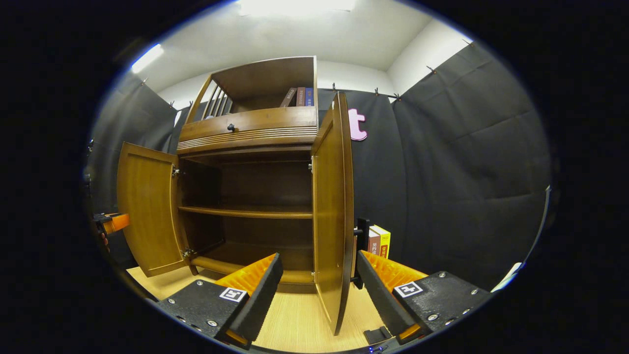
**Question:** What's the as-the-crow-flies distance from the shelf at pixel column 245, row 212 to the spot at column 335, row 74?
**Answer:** Around 200.3 cm.

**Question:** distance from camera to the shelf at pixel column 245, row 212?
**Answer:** Around 44.4 cm.

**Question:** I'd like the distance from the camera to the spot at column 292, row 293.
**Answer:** Around 42.1 cm.

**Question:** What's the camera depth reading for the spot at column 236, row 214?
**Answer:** Around 41.7 cm.

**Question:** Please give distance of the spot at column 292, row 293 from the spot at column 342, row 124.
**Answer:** Around 59.9 cm.

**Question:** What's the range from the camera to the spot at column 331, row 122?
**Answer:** Around 20.3 cm.

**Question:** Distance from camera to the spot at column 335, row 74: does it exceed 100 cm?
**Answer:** Yes.

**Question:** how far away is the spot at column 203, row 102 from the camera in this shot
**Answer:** Around 89.8 cm.

